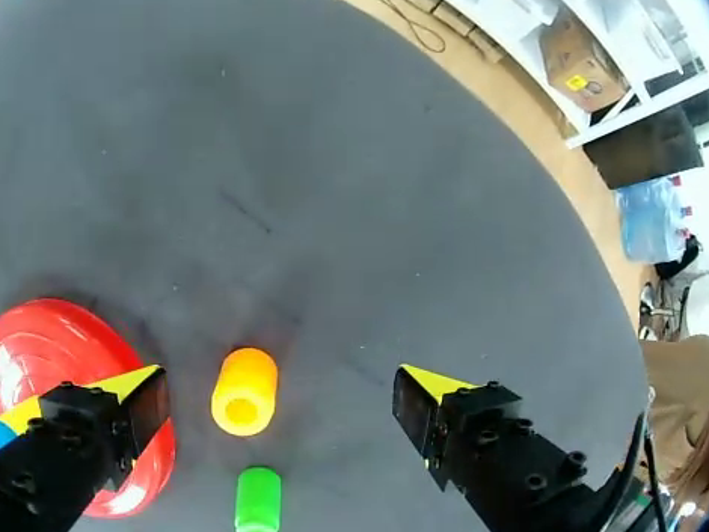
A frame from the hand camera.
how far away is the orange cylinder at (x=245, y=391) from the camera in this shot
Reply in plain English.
About 122 mm from the camera.
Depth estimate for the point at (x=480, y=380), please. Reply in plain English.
Approximately 213 mm.
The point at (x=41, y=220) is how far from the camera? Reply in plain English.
Its depth is about 136 mm.
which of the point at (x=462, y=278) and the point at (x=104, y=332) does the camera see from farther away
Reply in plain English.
The point at (x=462, y=278), by depth.
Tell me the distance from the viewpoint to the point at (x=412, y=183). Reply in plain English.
Maybe 200 mm.
